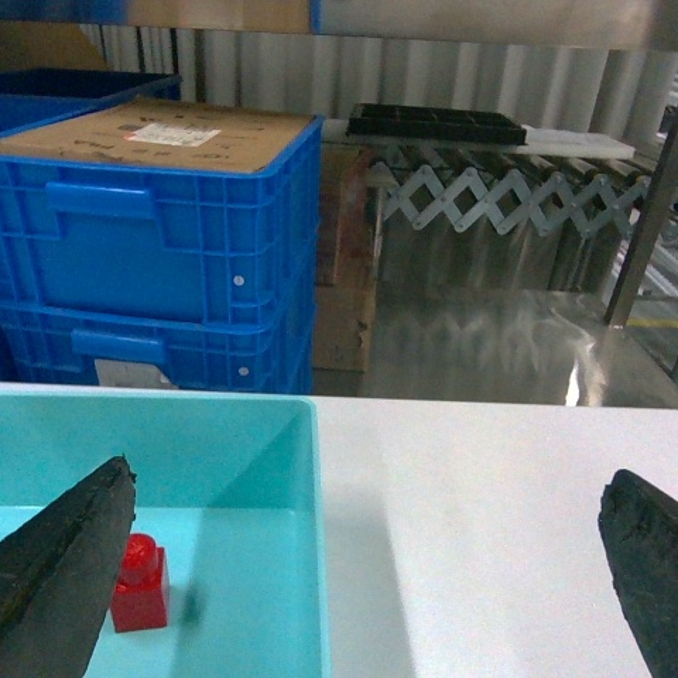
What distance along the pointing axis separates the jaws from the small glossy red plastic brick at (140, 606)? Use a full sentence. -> Along the gripper's pointing direction, the small glossy red plastic brick at (140, 606) lies ahead of the fingertips by 5.3 inches.
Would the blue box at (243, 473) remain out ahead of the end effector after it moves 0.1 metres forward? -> Yes
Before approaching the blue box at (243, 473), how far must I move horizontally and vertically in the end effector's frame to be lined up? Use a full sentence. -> To line the gripper up with the blue box at (243, 473) in its own frame, it should move 2.5 inches left and 8.3 inches down.
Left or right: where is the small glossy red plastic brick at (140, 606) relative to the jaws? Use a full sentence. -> To line up with the small glossy red plastic brick at (140, 606), the gripper must shift left.
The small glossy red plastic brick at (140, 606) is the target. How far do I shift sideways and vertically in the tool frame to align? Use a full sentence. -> To line the gripper up with the small glossy red plastic brick at (140, 606) in its own frame, it should move 4.4 inches left and 8.9 inches down.
